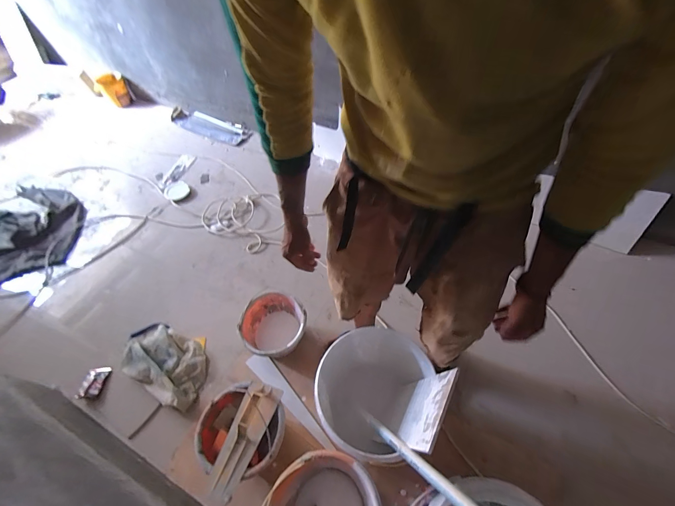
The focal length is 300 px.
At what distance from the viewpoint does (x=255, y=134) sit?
2014mm

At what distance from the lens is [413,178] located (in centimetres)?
39.1

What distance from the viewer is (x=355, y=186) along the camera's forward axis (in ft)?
1.693

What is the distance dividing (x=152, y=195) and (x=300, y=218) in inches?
60.84

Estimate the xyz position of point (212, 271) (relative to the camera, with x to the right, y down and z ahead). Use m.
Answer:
(-0.585, 0.088, 1.429)

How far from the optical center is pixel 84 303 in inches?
54.46

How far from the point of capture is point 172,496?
2.819 ft

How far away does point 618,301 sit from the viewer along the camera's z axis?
147.3 centimetres

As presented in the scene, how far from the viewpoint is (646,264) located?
4.742ft

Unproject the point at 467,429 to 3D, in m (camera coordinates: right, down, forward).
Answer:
(0.433, 0.586, 0.993)

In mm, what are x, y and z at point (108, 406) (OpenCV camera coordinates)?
(-868, 583, 1162)

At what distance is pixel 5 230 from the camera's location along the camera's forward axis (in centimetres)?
164.5

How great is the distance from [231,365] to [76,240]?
1.167 meters

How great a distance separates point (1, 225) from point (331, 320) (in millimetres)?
1900

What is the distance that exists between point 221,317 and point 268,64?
3.695ft

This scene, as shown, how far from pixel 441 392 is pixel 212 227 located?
1.343 metres

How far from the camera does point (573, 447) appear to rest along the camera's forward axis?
94.4 cm

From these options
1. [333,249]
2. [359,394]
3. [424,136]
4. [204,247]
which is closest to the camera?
[424,136]

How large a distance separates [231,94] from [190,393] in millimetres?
1741

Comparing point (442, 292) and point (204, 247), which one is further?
point (204, 247)

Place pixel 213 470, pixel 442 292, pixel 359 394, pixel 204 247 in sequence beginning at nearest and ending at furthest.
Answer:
pixel 442 292 → pixel 213 470 → pixel 359 394 → pixel 204 247

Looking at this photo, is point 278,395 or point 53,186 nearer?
point 278,395

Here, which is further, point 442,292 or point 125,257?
point 125,257
